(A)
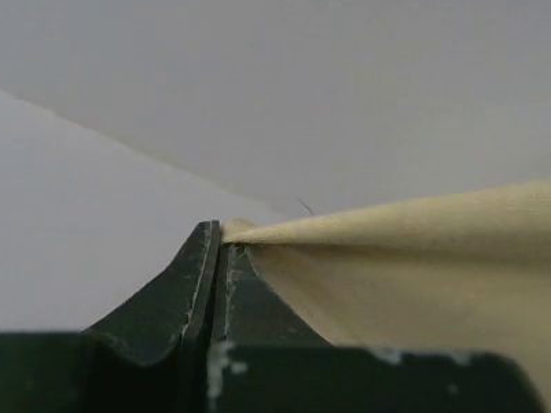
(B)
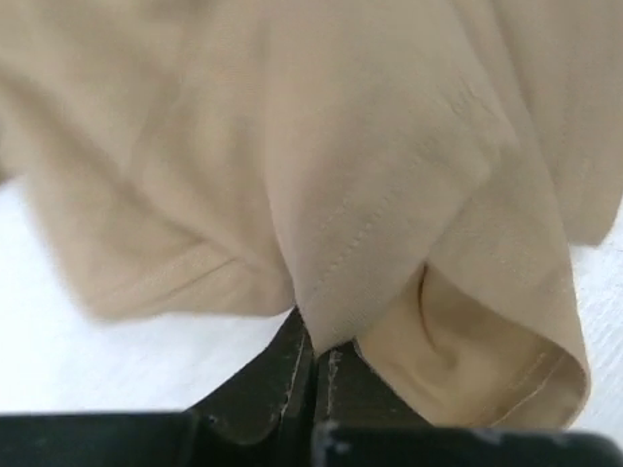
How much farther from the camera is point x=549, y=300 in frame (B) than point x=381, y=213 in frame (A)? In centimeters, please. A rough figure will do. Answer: 4 cm.
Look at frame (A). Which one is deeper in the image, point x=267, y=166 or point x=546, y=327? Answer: Point x=267, y=166.
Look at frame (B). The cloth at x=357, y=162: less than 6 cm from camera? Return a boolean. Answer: False
